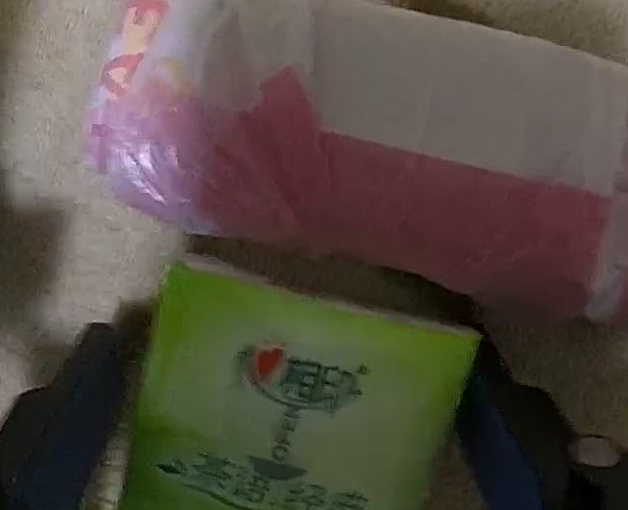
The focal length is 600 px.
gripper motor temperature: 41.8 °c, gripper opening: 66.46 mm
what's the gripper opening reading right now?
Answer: the gripper opening reads 66.46 mm.
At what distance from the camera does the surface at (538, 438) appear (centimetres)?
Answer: 8.3 cm
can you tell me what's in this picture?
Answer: a green pack with a red heart logo sits between two dark gripper fingers, with a pink and white plastic-wrapped package beside it on a beige surface.
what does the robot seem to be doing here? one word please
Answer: grasping
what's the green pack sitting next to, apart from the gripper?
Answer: the green pack is next to a pink and white plastic-wrapped package.
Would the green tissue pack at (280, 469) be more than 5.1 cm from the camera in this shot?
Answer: yes
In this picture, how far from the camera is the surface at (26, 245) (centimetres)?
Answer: 13.0 cm
